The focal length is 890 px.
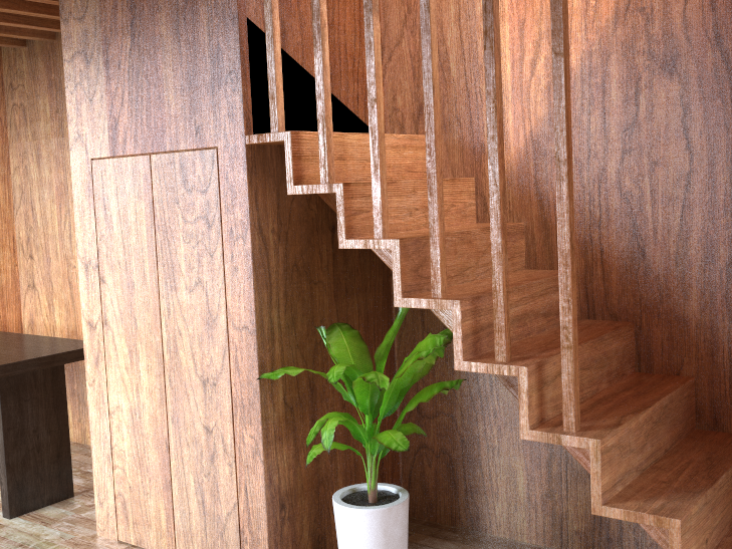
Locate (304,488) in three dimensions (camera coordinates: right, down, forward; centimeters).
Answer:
(-23, 79, 329)

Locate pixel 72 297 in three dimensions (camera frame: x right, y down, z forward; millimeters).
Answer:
(-1670, 131, 5045)

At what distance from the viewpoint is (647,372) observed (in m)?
3.11

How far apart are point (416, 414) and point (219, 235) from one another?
1.18 metres

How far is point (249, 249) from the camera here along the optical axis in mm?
3037

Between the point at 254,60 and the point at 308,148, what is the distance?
4.48 ft

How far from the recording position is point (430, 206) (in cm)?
263

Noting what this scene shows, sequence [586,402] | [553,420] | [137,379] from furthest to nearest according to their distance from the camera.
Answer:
[137,379] → [586,402] → [553,420]

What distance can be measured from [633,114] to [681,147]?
20cm

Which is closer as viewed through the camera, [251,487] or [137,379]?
[251,487]

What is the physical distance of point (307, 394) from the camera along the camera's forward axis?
3.29 m

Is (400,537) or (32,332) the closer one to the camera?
(400,537)

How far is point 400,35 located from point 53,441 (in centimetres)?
242

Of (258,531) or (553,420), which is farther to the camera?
(258,531)

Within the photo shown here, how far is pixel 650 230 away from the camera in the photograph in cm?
305

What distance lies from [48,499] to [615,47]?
313cm

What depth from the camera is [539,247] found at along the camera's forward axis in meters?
3.30

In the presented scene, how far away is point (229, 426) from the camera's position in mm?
3188

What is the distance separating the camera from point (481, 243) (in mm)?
3071

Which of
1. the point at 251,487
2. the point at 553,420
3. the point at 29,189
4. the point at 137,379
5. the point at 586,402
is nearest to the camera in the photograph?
the point at 553,420

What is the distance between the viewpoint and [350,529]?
9.44 ft

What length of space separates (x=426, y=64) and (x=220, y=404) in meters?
1.43

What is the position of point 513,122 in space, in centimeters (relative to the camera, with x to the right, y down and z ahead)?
(55, -56, 331)
